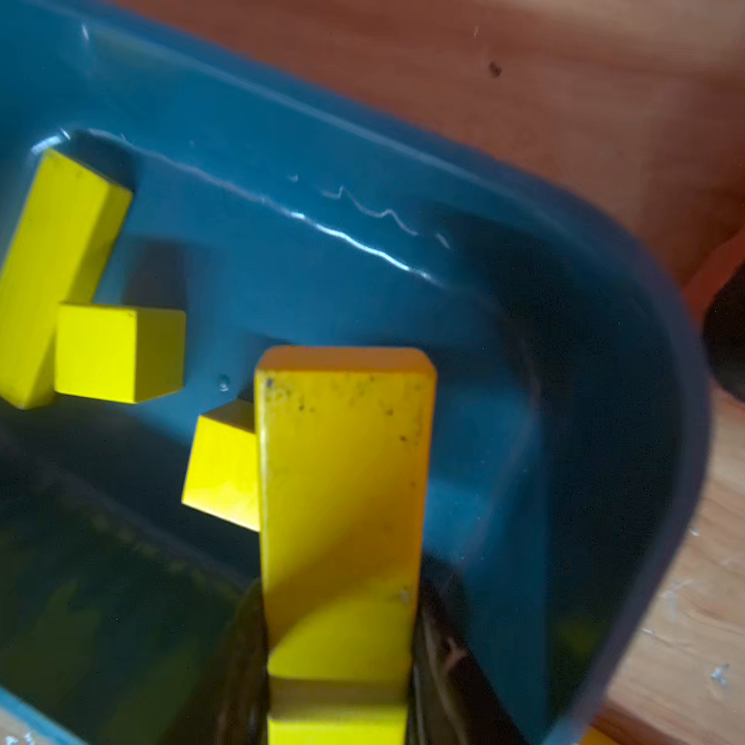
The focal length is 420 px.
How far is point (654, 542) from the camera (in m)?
0.083
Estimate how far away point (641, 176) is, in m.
0.135
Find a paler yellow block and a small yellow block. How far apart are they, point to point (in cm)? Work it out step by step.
Paler yellow block: pixel (75, 210), depth ≈ 15.4 cm
Small yellow block: pixel (120, 347), depth ≈ 14.2 cm
Gap in the image plane ≈ 5.3 cm
Depth gap = 15.4 − 14.2 = 1.2 cm
Straight-line distance = √(gap in the image plane² + depth gap²) = √(5.3² + 1.2²) = 5.4 cm
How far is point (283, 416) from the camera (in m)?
0.071
